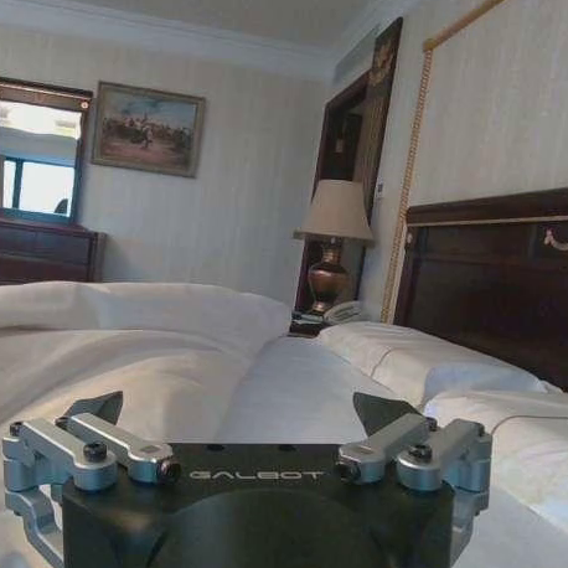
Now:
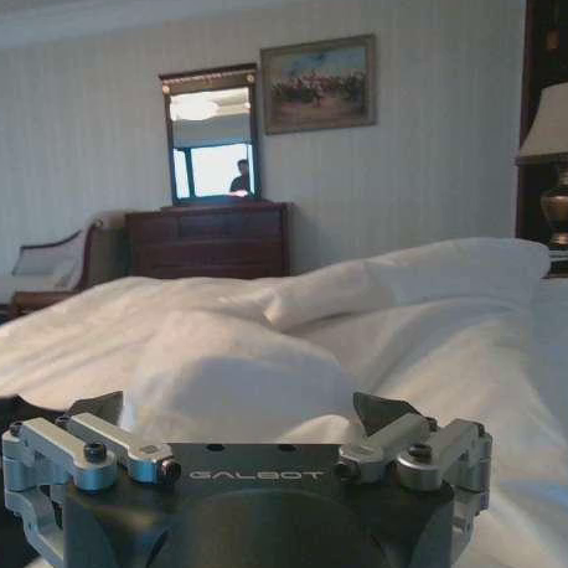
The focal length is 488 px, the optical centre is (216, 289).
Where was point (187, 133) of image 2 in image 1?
[9, 142]
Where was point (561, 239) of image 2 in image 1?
[318, 307]
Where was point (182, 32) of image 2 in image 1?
[22, 41]
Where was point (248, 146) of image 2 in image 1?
[72, 171]
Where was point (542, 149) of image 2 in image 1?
[313, 228]
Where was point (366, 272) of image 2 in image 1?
[74, 293]
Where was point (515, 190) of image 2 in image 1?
[300, 261]
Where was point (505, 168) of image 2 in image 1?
[295, 241]
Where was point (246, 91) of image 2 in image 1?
[78, 116]
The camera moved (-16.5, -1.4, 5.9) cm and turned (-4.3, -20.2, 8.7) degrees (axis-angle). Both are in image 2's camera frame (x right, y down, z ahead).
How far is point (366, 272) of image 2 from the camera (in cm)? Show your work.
Same point in image 1: (74, 293)
Lens distortion: small
Corrected for the turn = (74, 293) rotated by (4.3, 20.2, -8.7) degrees = (249, 264)
Shift in x = 249 - 366 = -117 px
Pixels from centre = 249 - 216 = 33 px
Depth = (focal length * move right - pixels from centre * move ahead) / shift = (488 * (-16.5) - 33 * 5.9) / (-117) = (-8052 - 194.7) / (-117) = -8246.7 / (-117) = 70.5 cm
